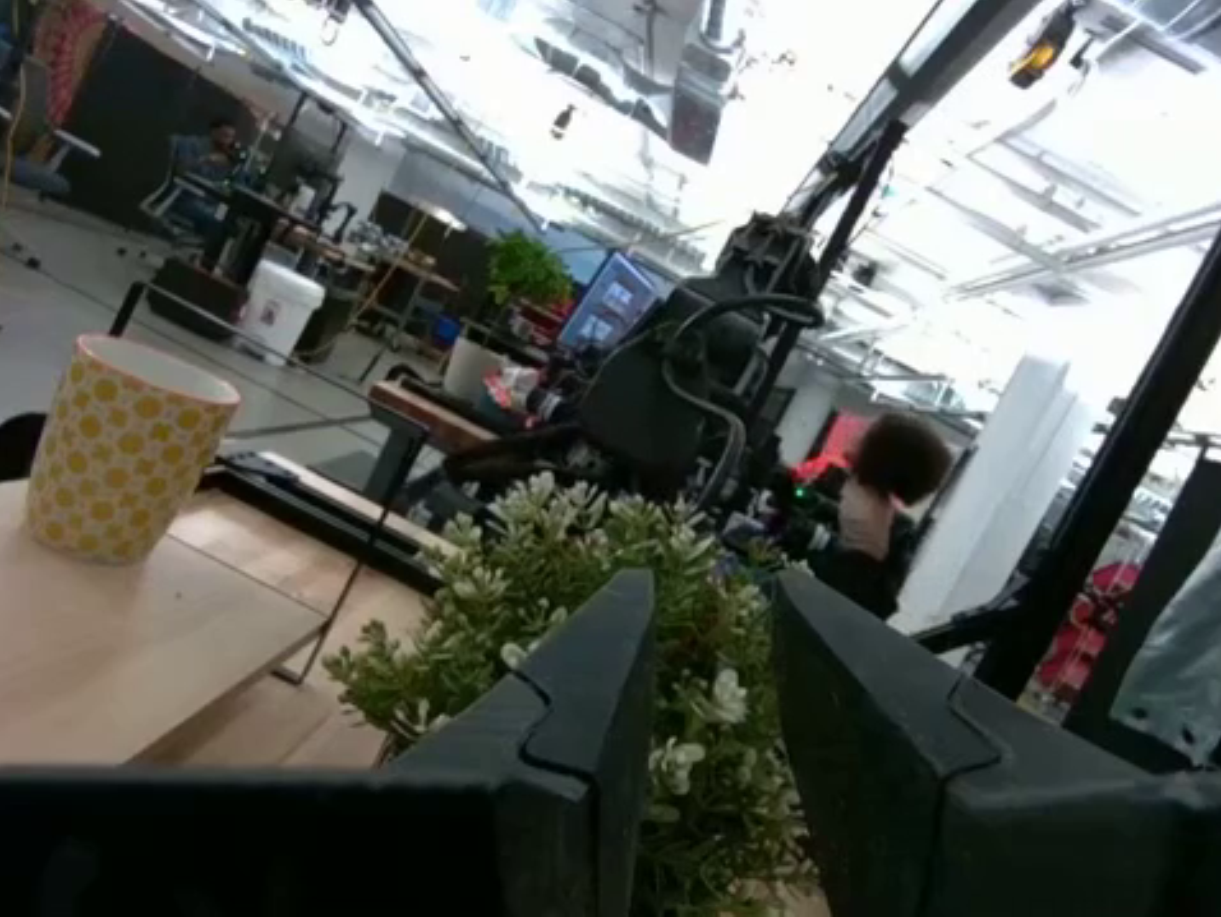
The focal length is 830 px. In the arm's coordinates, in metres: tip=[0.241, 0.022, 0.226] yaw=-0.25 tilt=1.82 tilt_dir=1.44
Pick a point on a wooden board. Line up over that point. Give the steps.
Wooden board: at (16, 657)
Where the gripper would land: below the picture
Offset right in the picture ≈ -0.213 m
Offset up in the picture ≈ 0.229 m
Picture right, in the arm's axes = (cos(yaw), sin(yaw)) = (cos(-0.25), sin(-0.25)) = (0.969, -0.247)
Picture up, in the arm's axes = (-sin(yaw), cos(yaw)) = (0.247, 0.969)
Move = offset right * picture right + offset up * picture up = -0.213 * (0.969, -0.247) + 0.229 * (0.247, 0.969) = (-0.150, 0.275) m
New position = tip + move = (0.241, 0.022) + (-0.150, 0.275) = (0.091, 0.297) m
Length of the move = sqrt((-0.150)^2 + 0.275^2) = 0.313 m
Lined up before moving (within 0.02 m)? 0.313 >= 0.02, so no
